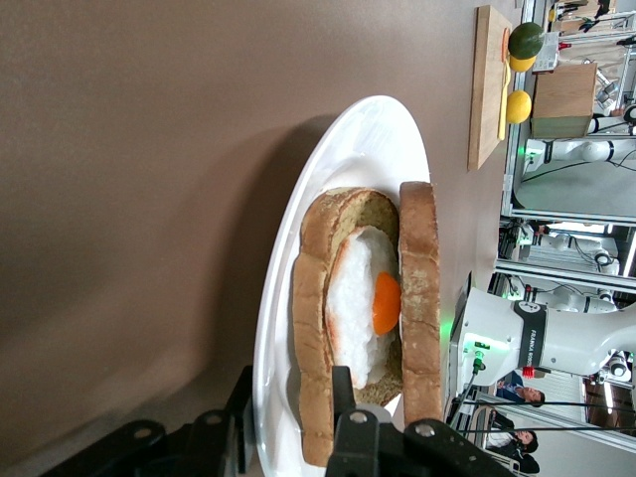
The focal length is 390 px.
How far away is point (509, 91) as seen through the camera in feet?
3.009

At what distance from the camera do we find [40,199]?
9.4cm

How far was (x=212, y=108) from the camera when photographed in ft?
0.458

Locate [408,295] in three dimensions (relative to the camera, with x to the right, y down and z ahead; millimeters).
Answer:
(41, 25, 179)

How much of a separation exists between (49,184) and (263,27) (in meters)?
0.107

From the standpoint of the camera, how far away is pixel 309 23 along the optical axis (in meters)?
0.186

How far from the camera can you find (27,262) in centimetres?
9.4

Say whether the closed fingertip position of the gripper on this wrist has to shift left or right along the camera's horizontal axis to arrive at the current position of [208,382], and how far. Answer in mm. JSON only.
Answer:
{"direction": "left", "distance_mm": 35}

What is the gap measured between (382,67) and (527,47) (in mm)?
648

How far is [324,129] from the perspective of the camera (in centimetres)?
21.2

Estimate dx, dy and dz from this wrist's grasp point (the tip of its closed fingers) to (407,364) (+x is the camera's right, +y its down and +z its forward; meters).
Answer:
(0.051, -0.005, 0.016)

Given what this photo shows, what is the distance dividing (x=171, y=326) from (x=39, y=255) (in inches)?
1.99

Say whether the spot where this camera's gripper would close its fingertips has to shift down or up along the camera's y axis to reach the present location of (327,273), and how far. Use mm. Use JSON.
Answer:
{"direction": "up", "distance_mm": 48}

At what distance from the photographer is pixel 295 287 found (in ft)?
0.598

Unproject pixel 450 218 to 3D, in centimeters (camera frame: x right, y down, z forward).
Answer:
(18.8, -3.6, 55.9)

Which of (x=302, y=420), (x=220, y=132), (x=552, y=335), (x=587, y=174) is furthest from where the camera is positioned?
(x=587, y=174)

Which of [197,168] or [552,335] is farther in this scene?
[552,335]

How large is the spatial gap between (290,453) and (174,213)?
11.7 cm

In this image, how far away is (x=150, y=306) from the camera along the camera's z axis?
0.415 feet

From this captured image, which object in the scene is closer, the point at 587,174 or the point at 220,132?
the point at 220,132

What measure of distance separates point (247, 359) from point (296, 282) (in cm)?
4.2

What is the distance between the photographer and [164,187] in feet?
0.412

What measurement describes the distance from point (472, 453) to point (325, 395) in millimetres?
94

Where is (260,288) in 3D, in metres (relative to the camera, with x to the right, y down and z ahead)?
(-0.028, 0.021, 0.179)

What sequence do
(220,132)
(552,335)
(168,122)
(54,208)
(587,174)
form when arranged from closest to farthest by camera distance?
(54,208), (168,122), (220,132), (552,335), (587,174)

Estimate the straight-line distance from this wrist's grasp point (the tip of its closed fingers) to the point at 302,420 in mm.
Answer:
30

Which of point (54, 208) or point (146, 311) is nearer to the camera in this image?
point (54, 208)
